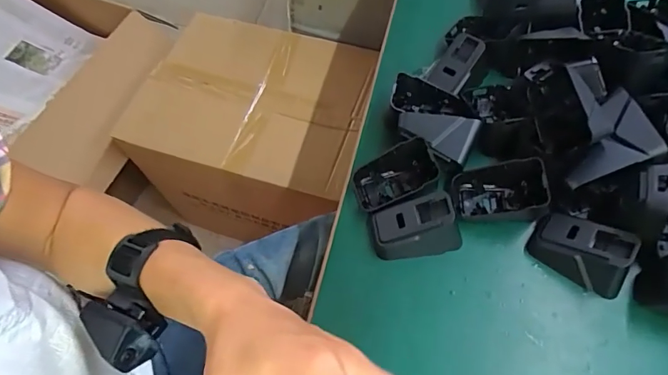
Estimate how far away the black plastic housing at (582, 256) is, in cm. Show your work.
Opposite edges: (535, 226), (628, 270)
Actual size ≈ 7.5 cm
Size in pixels = √((628 − 535)² + (270 − 226)²) = 103 px
Focal length ≈ 430 px
Depth = focal length × actual size ÷ size in pixels = 430 × 7.5 ÷ 103 = 31.3 cm
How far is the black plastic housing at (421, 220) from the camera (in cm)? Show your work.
Opposite edges: (372, 239), (455, 217)
Actual size ≈ 6.6 cm
Size in pixels = √((455 − 372)² + (239 − 217)²) = 86 px
Depth = focal length × actual size ÷ size in pixels = 430 × 6.6 ÷ 86 = 33.0 cm
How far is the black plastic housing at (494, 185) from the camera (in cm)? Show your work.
Opposite edges: (454, 202), (548, 183)
Actual size ≈ 7.6 cm
Size in pixels = √((548 − 454)² + (202 − 183)²) = 96 px
Depth = focal length × actual size ÷ size in pixels = 430 × 7.6 ÷ 96 = 34.0 cm
